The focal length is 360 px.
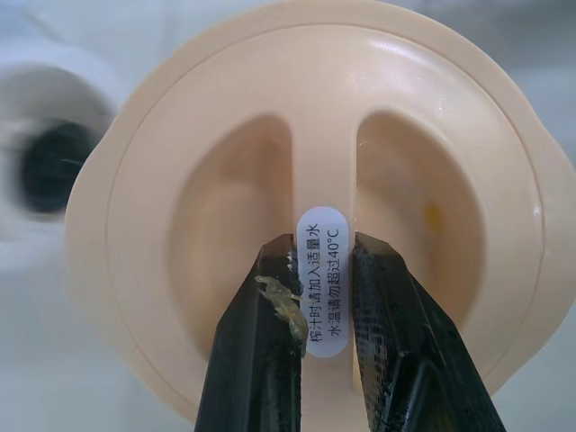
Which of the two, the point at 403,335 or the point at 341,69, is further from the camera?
the point at 341,69

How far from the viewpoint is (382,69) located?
95 mm

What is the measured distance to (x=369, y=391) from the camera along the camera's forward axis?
0.250 ft

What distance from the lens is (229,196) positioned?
111mm

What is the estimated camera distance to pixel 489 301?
0.097 metres

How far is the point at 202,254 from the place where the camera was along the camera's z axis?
11.0 cm

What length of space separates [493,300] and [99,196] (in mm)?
111

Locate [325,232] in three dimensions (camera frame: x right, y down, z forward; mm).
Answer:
(10, 4, 88)

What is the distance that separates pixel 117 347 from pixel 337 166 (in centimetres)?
7.9

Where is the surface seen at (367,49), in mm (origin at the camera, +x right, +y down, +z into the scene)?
(22, -45, 95)

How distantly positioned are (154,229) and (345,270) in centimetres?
5.2

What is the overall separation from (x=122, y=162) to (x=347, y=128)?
60 mm

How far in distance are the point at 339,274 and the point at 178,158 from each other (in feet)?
0.172

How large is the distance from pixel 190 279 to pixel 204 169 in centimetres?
3.3

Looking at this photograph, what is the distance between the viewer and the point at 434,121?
9.6 centimetres

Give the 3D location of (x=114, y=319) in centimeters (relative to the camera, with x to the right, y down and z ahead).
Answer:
(-4.7, 2.9, 9.8)

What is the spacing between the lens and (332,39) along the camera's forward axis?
0.310 feet

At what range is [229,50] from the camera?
9.5 cm

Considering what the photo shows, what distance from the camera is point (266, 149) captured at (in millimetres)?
103

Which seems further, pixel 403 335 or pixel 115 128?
pixel 115 128
